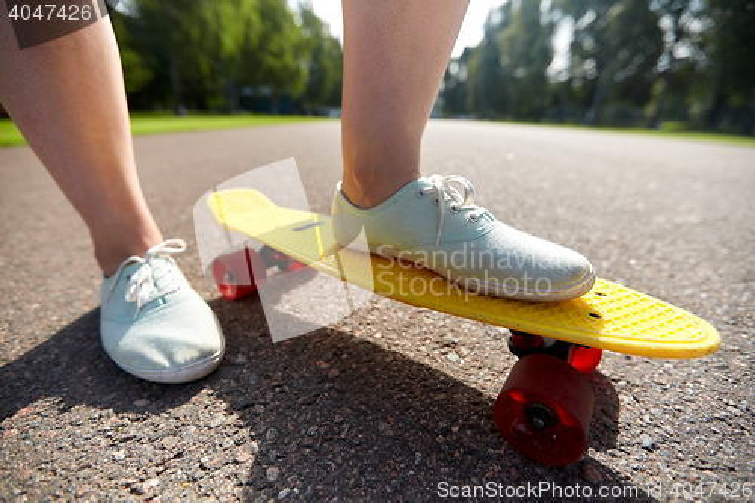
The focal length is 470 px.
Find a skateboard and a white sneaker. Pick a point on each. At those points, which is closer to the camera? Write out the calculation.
Skateboard: at (533, 325), depth: about 40.1 cm
White sneaker: at (462, 242), depth: about 45.4 cm
Comparison: 40.1 < 45.4
Closer to the camera: skateboard
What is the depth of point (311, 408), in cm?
43.1
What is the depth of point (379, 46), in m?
0.450
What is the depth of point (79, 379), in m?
0.466
